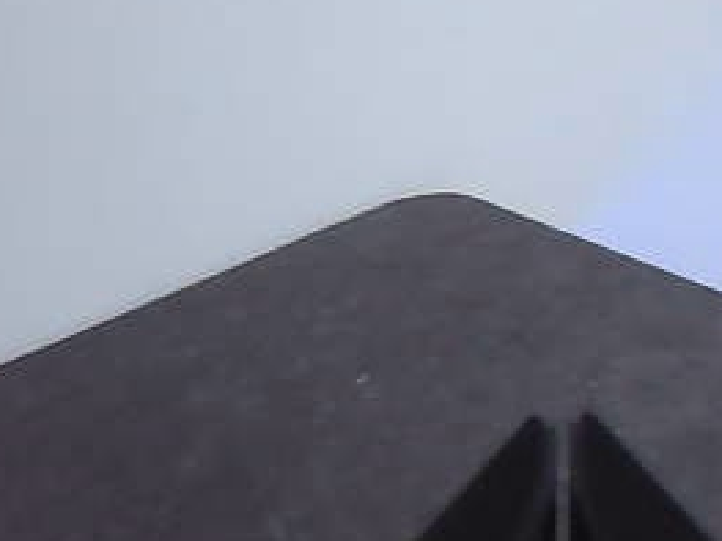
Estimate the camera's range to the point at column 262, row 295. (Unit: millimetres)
859mm
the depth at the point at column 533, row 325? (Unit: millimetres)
736mm
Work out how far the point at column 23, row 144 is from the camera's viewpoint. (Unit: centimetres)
80.2cm
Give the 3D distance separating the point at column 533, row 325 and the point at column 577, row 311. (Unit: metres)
0.028m
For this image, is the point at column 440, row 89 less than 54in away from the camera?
Yes
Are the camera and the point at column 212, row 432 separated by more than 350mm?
Yes
